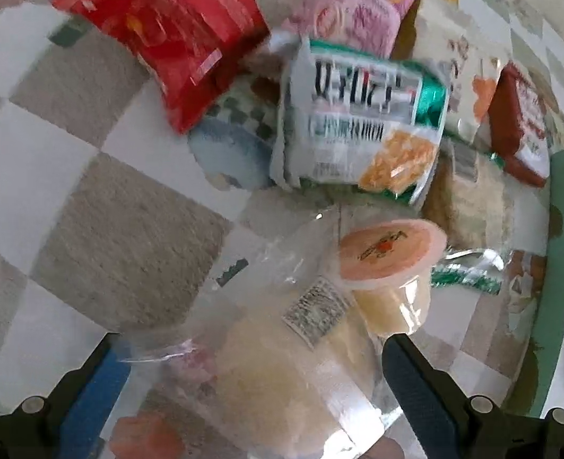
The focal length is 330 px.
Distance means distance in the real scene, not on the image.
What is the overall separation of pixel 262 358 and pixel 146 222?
68 millimetres

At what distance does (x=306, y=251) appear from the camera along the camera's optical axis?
0.131 m

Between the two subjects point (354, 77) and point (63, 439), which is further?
point (354, 77)

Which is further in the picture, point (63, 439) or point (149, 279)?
point (149, 279)

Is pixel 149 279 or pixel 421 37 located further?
pixel 421 37

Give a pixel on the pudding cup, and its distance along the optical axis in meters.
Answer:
(390,272), 0.103 meters

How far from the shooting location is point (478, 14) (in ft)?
0.660

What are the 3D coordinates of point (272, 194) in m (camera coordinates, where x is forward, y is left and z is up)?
(0.132, 0.004, 0.014)

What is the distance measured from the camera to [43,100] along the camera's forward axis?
0.369ft

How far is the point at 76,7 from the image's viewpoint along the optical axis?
7.9 cm

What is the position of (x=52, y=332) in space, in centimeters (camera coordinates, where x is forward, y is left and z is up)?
(10.1, 9.0, -4.0)

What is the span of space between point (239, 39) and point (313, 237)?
8.5 centimetres

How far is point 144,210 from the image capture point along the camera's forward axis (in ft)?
0.389

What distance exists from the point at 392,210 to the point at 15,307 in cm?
17.2

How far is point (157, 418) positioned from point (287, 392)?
0.059 meters

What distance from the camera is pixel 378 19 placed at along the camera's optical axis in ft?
0.383

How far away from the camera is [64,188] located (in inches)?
4.37

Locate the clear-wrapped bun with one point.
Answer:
(282, 381)

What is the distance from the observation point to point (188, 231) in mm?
122
